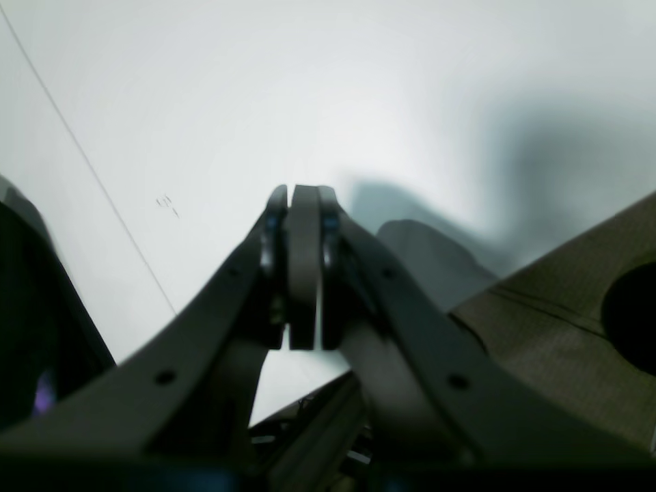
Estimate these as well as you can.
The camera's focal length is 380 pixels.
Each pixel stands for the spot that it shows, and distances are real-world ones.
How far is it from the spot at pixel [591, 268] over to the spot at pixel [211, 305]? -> 84.7 centimetres
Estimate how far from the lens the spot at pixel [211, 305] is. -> 7.4 centimetres
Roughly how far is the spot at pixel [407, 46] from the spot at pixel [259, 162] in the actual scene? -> 8.0 centimetres
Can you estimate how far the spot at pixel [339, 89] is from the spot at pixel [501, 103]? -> 6.3 centimetres
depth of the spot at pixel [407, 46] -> 14.8 centimetres
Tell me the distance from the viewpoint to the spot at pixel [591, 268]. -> 73.8 centimetres
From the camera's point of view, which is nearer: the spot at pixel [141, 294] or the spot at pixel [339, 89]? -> the spot at pixel [339, 89]
